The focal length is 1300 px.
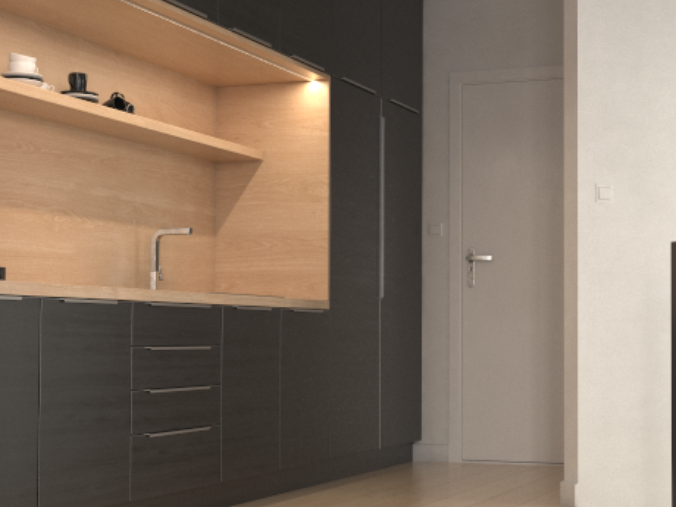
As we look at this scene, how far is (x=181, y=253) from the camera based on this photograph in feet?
19.8

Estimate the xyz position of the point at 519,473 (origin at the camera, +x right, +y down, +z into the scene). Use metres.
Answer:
(0.90, 1.10, 6.41)

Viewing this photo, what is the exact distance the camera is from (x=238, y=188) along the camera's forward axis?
627cm

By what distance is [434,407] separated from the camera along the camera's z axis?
709cm

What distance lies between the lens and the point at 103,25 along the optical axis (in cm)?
514

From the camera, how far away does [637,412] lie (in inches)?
207

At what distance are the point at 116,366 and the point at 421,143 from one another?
3106 millimetres

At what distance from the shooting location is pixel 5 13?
4.95 meters

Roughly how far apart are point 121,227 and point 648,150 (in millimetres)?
2233

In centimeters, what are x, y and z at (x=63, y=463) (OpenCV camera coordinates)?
(-86, 67, 422)

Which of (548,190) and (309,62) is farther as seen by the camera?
(548,190)

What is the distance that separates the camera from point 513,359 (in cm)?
692

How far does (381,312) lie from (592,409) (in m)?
1.69

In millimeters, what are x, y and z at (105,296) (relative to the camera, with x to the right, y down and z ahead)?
(-773, 144, 4447)

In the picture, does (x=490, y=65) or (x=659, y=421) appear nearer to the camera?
(x=659, y=421)

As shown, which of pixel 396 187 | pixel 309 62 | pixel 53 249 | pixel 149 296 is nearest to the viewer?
pixel 149 296

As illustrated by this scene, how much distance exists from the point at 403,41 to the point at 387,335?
1.58 metres

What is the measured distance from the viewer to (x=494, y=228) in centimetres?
701

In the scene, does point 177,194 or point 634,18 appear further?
point 177,194

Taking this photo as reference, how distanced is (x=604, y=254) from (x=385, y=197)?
1.72 metres

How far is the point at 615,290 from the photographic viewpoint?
5.24 metres

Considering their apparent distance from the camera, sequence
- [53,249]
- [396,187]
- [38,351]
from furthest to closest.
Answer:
[396,187], [53,249], [38,351]

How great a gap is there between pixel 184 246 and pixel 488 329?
1832mm
